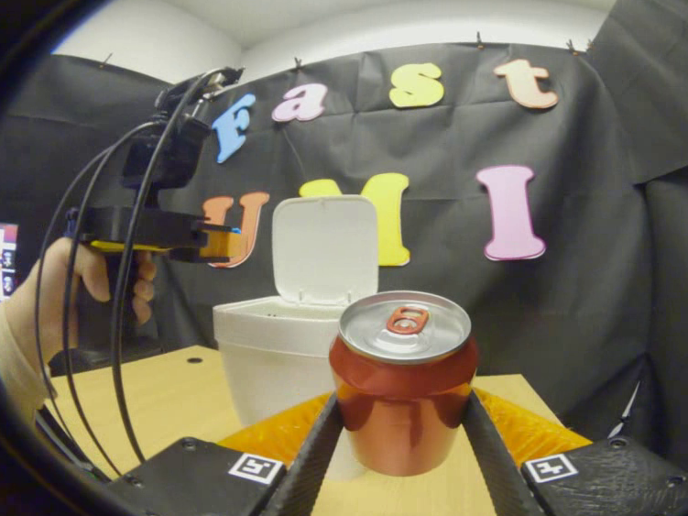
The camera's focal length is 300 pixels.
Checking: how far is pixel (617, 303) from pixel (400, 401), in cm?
I get 83.7cm.
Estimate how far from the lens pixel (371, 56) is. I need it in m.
The depth is 0.937m.
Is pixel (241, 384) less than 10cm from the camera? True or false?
false
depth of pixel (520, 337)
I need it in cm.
Looks like 66.0cm.
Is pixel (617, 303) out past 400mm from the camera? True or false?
true
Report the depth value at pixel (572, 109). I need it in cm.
59.1cm, roughly.
